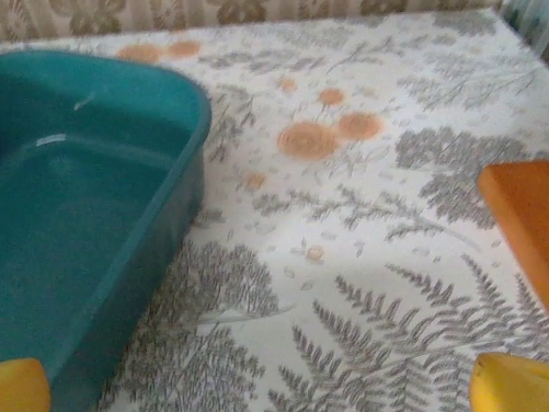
how much behind the spot at pixel [521, 399] is the spot at pixel [86, 79]
Options: 10.8 cm | 18.1 cm

18.1 cm

how far is it the spot at pixel [517, 57] to the spot at pixel [203, 315]
Options: 34.4 cm | 56.7 cm

34.4 cm

Quick one: the spot at pixel [214, 401] nearer the lens than the spot at pixel [48, 68]?
Options: No | Yes

Yes

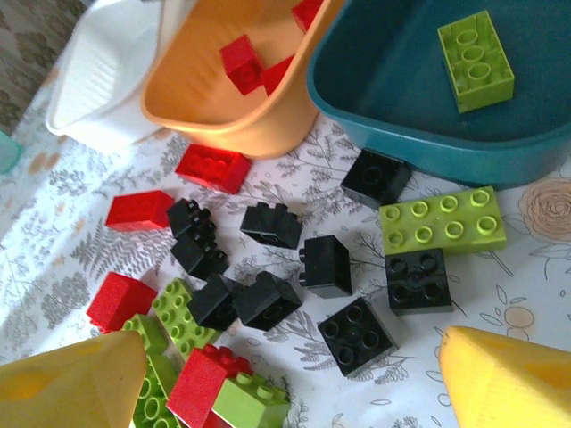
how much behind the spot at pixel [504, 128] is the spot at pixel [292, 193]
Options: 10.6 cm | 5.8 cm

5.8 cm

how far is it the spot at pixel [533, 22] to the spot at pixel [4, 189]
Options: 66.6 cm | 35.6 cm

66.6 cm

Quick one: the spot at pixel [284, 88] nearer the lens than the spot at pixel [98, 15]?
Options: No | Yes

Yes

